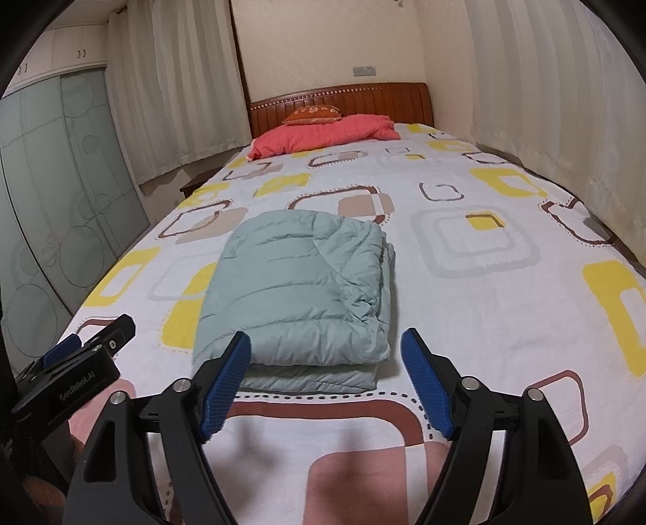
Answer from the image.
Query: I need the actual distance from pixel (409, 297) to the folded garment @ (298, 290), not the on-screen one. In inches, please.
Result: around 6.2 in
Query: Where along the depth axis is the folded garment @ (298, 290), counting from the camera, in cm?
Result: around 25.8 cm
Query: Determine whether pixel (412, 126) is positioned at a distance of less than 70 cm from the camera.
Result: no
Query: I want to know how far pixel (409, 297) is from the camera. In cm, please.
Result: around 32.6 cm
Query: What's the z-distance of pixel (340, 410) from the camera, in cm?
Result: around 22.1 cm
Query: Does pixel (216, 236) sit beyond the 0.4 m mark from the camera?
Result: yes
